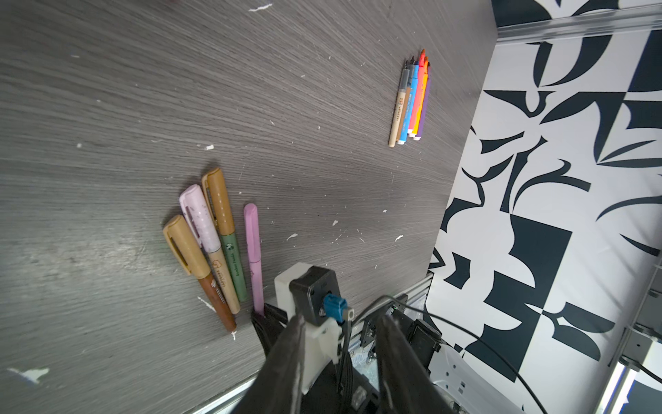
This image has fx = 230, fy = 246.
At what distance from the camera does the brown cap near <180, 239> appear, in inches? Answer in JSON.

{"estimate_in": 7.2}

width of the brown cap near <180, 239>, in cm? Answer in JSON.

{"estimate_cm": 2.1}

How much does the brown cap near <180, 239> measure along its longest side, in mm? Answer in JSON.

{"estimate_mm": 56}

